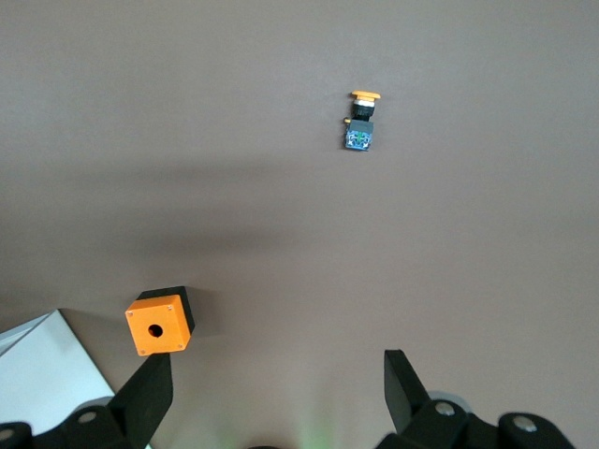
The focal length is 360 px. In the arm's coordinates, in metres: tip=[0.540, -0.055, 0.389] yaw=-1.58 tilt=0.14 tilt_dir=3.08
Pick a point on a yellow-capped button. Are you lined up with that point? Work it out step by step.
Yellow-capped button: at (360, 123)
Going straight down, the gripper lands at: (293, 198)
Offset right in the picture: about 0.093 m
Offset up in the picture: about 0.108 m
Picture right, in the arm's axes = (cos(yaw), sin(yaw)) = (cos(-1.58), sin(-1.58)) = (-0.009, -1.000)
Picture up, in the arm's axes = (-sin(yaw), cos(yaw)) = (1.000, -0.009)
Move = offset right * picture right + offset up * picture up = 0.093 * (-0.009, -1.000) + 0.108 * (1.000, -0.009) = (0.107, -0.094) m
New position = tip + move = (0.540, -0.055) + (0.107, -0.094) = (0.647, -0.149) m
Length of the move = sqrt(0.107^2 + (-0.094)^2) = 0.142 m
Lined up (within 0.02 m)? 0.142 >= 0.02, so no
